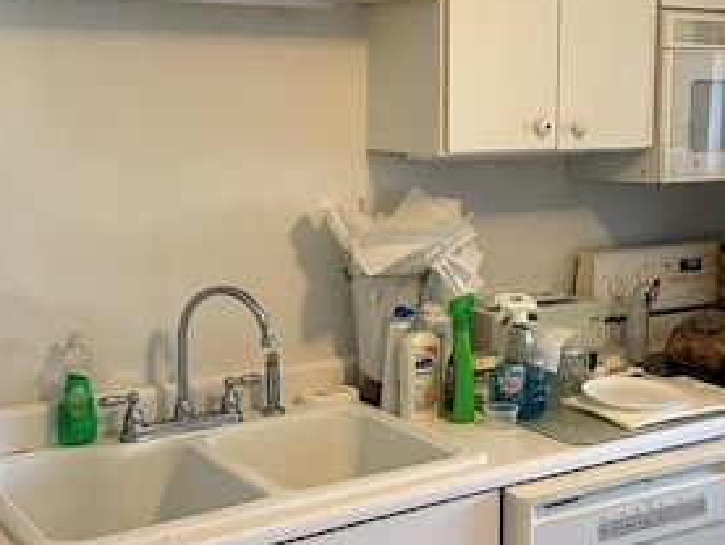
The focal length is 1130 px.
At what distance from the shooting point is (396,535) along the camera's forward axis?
77.6 inches

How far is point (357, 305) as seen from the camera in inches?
101

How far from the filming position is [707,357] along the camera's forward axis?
2.73 meters

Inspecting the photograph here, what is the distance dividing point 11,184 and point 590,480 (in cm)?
125

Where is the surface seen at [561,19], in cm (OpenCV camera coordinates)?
(44, -56, 243)

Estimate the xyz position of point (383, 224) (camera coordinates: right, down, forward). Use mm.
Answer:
(48, -108, 2468)

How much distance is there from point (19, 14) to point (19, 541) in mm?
983

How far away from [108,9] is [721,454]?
5.08 feet

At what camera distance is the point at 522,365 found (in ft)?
7.94

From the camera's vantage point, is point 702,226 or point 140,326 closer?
point 140,326

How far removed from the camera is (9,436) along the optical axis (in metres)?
2.25

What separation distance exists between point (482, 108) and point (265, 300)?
64 centimetres

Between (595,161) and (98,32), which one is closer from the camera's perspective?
(98,32)

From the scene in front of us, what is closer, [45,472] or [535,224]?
[45,472]

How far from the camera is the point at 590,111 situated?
2.51 metres

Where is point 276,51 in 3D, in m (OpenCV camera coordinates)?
(-0.19, -0.48, 2.45)

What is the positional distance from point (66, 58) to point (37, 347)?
57 cm

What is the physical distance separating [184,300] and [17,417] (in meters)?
0.40

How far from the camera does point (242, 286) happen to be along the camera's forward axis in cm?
250

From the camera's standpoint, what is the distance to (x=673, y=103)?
261cm

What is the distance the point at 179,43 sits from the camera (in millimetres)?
2340
